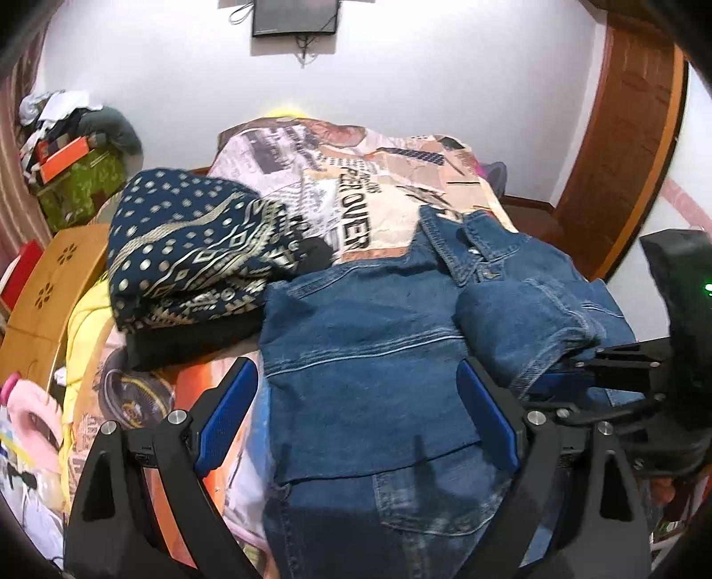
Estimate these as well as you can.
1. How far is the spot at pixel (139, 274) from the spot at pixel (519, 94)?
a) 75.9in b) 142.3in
a
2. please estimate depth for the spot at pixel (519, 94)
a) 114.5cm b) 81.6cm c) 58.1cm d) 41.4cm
a
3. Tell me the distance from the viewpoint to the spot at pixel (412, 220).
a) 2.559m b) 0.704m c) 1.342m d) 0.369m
d
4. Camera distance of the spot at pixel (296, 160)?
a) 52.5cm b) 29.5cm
a
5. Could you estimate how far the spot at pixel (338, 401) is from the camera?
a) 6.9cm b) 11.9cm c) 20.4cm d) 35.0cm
c
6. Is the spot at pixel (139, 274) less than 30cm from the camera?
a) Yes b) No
a
